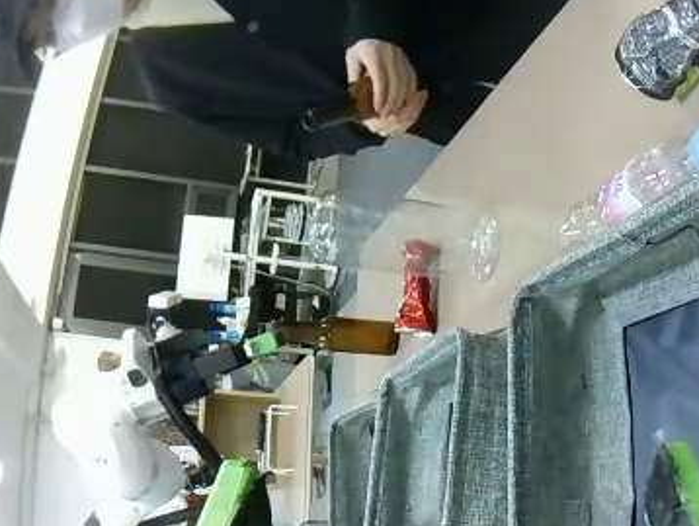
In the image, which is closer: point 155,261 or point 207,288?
point 207,288

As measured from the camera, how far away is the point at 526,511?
1.548 feet

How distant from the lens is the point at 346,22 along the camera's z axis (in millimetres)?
916

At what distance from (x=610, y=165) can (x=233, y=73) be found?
1.954ft

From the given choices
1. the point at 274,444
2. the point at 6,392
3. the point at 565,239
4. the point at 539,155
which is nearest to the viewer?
the point at 565,239

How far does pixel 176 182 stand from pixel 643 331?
5655 millimetres

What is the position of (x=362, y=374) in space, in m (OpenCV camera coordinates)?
(0.021, 0.199, 1.259)

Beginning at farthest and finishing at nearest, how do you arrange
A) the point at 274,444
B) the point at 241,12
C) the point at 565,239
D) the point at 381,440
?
the point at 274,444 > the point at 241,12 > the point at 381,440 > the point at 565,239

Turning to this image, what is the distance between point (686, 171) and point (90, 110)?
593.1cm

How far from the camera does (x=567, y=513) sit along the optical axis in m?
0.48

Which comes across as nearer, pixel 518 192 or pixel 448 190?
pixel 518 192

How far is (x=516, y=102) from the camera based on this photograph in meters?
0.76

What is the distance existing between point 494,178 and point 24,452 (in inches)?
195.15

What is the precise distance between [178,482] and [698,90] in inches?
31.78

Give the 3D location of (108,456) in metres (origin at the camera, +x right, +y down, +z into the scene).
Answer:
(-0.314, 0.244, 0.855)

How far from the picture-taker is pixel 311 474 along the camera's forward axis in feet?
7.21

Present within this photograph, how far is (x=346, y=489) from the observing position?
3.473ft

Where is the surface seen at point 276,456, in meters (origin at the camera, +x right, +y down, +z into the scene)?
(-0.299, 0.757, 2.720)

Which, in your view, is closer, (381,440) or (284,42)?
(381,440)

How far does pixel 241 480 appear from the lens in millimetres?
134

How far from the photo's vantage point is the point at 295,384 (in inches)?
103.40

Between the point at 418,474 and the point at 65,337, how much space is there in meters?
5.32

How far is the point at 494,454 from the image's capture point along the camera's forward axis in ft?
1.80
